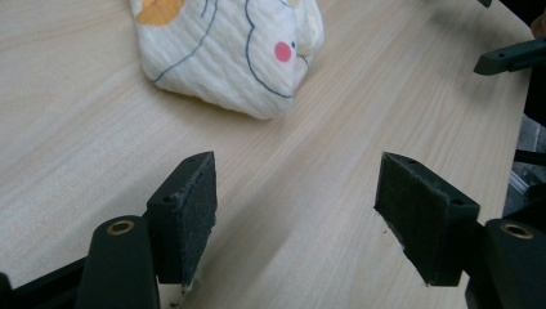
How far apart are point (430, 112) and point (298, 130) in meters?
0.12

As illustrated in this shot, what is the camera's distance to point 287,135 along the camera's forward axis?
15.6cm

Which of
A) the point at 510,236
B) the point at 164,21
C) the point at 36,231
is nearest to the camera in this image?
the point at 510,236

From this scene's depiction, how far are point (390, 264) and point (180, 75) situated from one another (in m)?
0.14

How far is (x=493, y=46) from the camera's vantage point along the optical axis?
0.29 metres

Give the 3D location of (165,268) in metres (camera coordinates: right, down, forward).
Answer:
(-0.027, 0.028, 0.069)

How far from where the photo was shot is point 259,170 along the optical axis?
0.14 meters

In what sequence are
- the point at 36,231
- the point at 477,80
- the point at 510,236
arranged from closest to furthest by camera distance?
the point at 510,236 < the point at 36,231 < the point at 477,80

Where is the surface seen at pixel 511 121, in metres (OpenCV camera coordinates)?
(0.210, -0.029, 0.244)

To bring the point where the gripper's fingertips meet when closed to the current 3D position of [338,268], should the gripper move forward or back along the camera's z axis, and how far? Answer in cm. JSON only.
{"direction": "forward", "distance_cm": 2.3}

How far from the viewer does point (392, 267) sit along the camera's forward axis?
0.485ft

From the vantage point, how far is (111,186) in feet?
0.38

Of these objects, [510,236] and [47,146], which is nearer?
[510,236]

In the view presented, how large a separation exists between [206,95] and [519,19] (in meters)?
0.40

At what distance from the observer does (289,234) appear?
13.5 centimetres

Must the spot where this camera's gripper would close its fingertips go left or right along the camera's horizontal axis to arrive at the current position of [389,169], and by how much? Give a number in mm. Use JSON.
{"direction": "right", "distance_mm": 29}

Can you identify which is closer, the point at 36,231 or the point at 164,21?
the point at 36,231

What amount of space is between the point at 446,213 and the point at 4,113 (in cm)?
16.0

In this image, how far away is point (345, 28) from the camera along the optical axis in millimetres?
213

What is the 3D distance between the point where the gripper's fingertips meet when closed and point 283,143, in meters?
0.04

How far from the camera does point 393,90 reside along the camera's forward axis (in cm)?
20.4

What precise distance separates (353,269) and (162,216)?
4.25 inches

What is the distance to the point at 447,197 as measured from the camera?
6.8cm

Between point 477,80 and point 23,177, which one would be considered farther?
point 477,80

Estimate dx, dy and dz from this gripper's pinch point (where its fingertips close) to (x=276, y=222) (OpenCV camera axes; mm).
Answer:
(-8, 25, 22)

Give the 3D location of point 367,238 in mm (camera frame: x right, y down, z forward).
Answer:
(50, 45, 149)
